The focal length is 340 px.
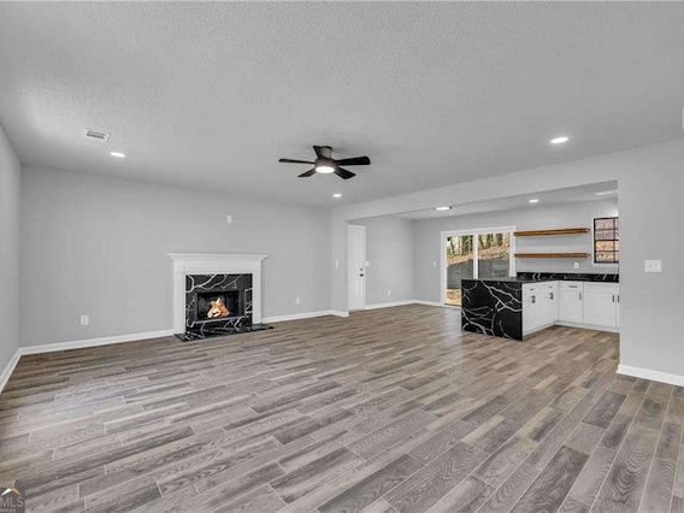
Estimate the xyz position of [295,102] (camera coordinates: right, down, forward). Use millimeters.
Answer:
(-365, -1197, 2661)

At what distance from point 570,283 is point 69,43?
24.8 ft

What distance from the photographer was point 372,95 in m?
2.56

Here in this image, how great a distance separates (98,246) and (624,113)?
625 cm

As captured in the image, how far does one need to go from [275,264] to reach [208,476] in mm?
4981

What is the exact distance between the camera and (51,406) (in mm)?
2816

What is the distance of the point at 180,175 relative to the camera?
4.81 meters

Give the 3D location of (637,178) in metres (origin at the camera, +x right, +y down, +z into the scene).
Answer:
(3.15, -0.83, 3.73)

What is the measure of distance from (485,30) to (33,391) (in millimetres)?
4579

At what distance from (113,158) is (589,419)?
5.46m

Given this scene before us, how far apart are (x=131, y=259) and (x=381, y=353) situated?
395cm

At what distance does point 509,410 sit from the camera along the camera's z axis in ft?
9.35

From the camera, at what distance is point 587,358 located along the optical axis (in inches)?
174

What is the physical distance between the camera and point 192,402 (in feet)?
9.61

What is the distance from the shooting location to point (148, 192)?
5.28m

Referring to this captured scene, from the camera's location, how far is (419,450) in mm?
2228

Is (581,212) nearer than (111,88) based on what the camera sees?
No

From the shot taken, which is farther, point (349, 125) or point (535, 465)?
point (349, 125)

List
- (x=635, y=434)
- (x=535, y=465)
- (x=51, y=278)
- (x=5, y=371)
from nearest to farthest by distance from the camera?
(x=535, y=465) → (x=635, y=434) → (x=5, y=371) → (x=51, y=278)

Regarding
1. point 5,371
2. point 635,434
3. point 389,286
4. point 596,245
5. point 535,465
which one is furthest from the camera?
point 389,286

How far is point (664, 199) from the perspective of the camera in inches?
141

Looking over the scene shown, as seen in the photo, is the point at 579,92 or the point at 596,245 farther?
the point at 596,245

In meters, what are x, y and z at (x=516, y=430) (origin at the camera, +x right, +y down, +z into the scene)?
(1.26, 1.26, 2.51)
